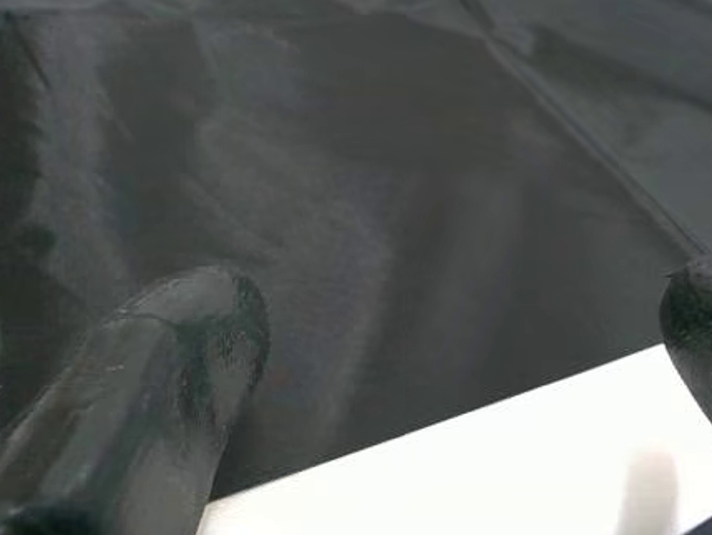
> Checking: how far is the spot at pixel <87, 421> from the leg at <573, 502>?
The direct distance between the spot at pixel <87, 421> and the leg at <573, 502> works out to 7.8 cm.
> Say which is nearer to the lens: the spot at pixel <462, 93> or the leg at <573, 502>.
Of the spot at pixel <462, 93> and the leg at <573, 502>, the shallower in depth is the leg at <573, 502>.
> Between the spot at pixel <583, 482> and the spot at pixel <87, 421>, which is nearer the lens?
The nearer to the camera, of the spot at pixel <87, 421> and the spot at pixel <583, 482>, is the spot at pixel <87, 421>.
